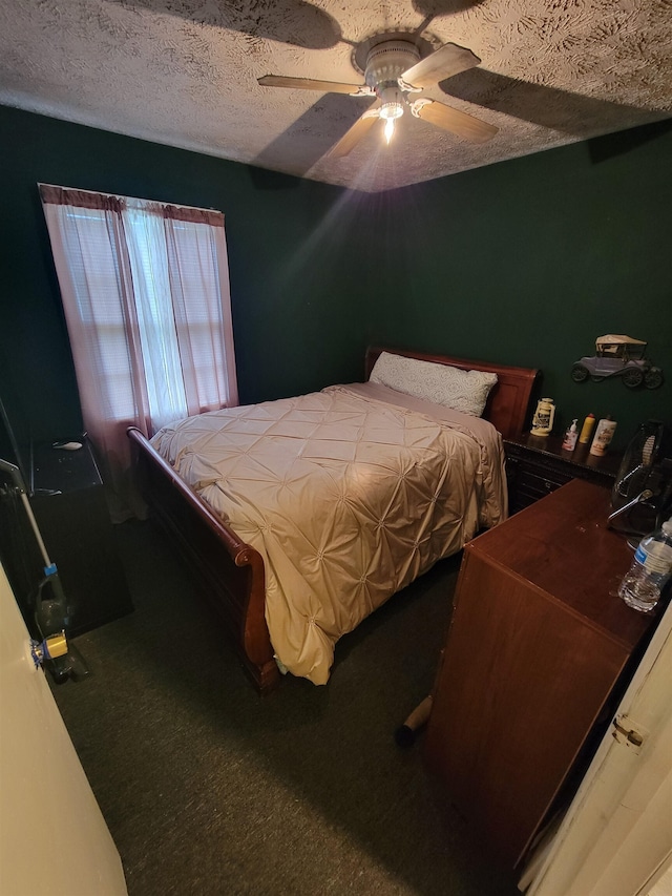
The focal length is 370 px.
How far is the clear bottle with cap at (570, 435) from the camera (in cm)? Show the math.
Edge pixels: (576, 419), (567, 451)
Actual span: about 21.3 cm
Apparent span = sqrt((576 - 567)^2 + (451 - 419)^2) = 33 px
Depth = focal length * actual span / apparent span = 370 * 21.3 / 33 = 238.8 cm
